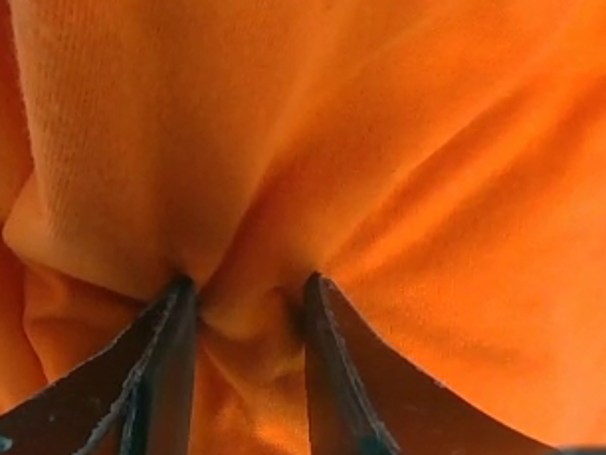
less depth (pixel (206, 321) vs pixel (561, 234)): pixel (206, 321)
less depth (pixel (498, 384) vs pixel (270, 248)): pixel (270, 248)
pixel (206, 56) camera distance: 11.2 centimeters
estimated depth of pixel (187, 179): 12.1 centimeters
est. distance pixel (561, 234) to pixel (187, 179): 8.7 centimeters
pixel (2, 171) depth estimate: 11.4 centimeters
